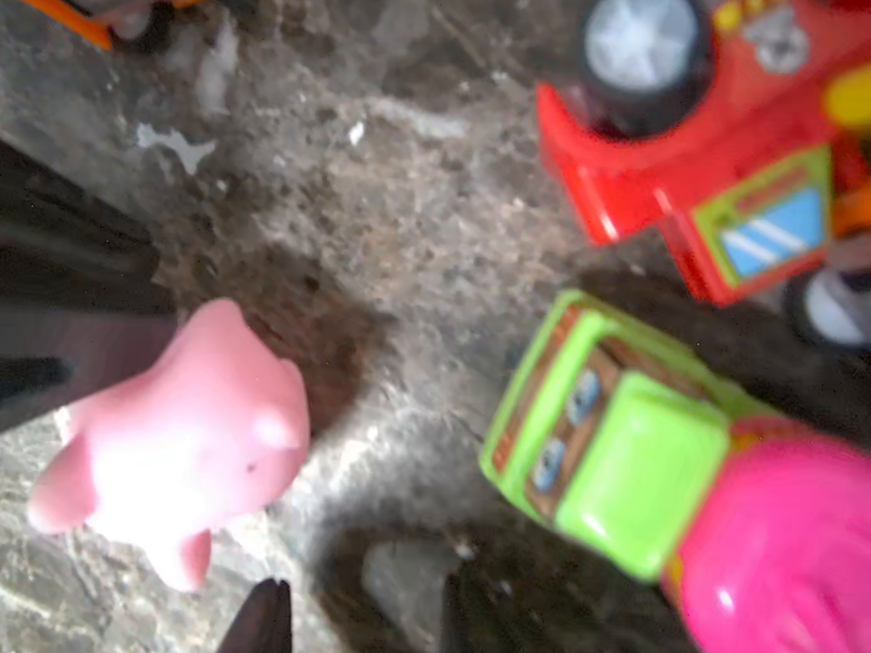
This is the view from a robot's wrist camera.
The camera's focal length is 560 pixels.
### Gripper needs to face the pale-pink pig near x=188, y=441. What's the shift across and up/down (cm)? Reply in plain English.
The in-plane displacement between the gripper axis and the pale-pink pig near x=188, y=441 amounts to 2.4 centimeters left and 3.3 centimeters up.

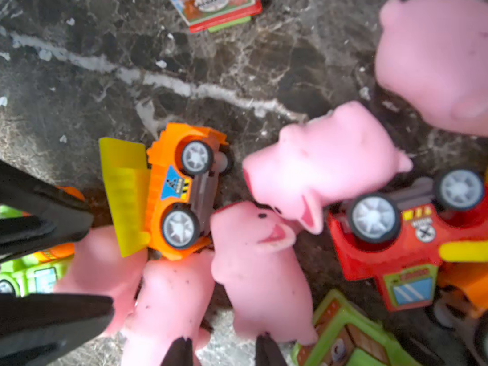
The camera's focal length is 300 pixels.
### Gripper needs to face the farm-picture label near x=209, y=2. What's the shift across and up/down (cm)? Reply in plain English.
The in-plane displacement between the gripper axis and the farm-picture label near x=209, y=2 amounts to 0.4 centimeters left and 9.2 centimeters up.

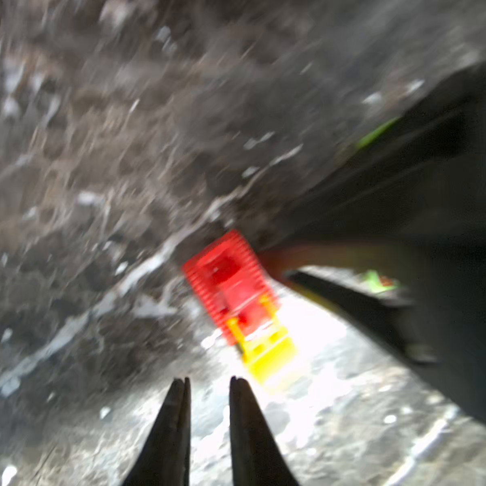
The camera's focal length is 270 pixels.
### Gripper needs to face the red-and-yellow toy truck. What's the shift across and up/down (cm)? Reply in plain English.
The in-plane displacement between the gripper axis and the red-and-yellow toy truck amounts to 1.3 centimeters right and 0.6 centimeters up.

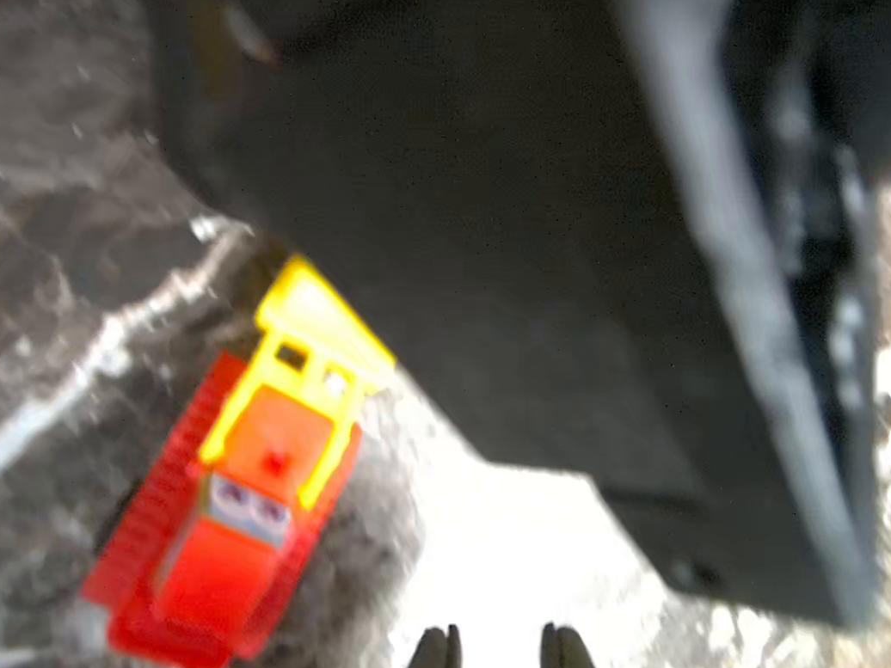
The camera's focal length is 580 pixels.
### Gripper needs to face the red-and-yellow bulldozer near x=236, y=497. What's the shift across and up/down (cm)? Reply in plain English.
The in-plane displacement between the gripper axis and the red-and-yellow bulldozer near x=236, y=497 amounts to 4.1 centimeters left and 2.5 centimeters up.

